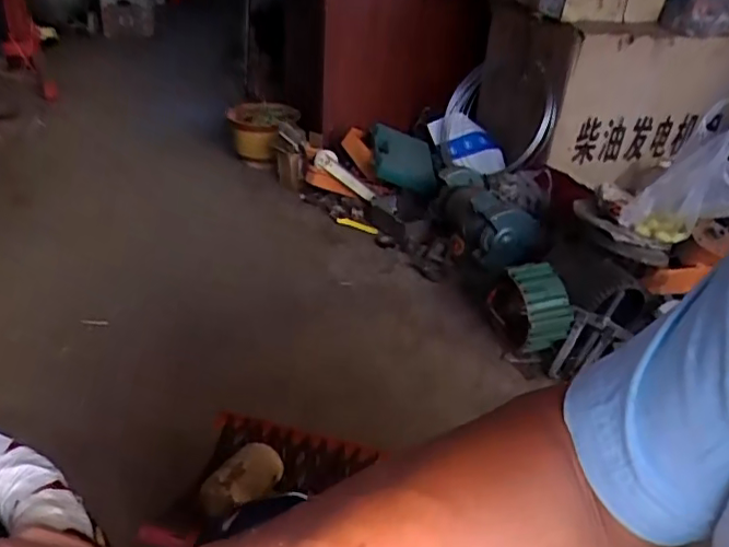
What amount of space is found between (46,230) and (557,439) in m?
1.68

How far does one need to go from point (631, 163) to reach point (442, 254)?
1.802ft

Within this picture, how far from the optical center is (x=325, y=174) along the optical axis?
5.807ft

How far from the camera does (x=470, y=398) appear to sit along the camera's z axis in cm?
126.4

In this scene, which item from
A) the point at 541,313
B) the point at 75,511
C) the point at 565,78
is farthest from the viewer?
the point at 565,78

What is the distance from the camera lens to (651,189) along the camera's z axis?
1.21m

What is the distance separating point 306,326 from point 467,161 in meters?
0.64

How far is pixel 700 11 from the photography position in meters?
1.41

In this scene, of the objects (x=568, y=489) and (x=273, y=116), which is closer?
(x=568, y=489)

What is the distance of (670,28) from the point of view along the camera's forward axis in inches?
58.73

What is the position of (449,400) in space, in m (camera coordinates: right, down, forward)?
(0.173, 0.259, 1.255)

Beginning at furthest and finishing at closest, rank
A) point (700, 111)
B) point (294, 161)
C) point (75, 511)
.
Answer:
point (294, 161), point (700, 111), point (75, 511)

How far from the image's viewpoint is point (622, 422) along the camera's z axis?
0.30 metres

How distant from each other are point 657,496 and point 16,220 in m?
1.74

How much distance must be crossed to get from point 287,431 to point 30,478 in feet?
2.05

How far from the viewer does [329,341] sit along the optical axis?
4.923ft

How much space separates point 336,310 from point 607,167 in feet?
2.61

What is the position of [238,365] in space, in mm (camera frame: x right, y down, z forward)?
(-296, 217, 1433)

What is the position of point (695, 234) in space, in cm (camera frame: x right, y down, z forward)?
(67.4, -7.9, 127.5)

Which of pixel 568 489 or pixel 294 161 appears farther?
pixel 294 161

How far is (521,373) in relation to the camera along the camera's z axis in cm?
129.9

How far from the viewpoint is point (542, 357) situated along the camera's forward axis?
1.30 meters

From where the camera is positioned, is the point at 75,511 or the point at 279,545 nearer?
the point at 279,545
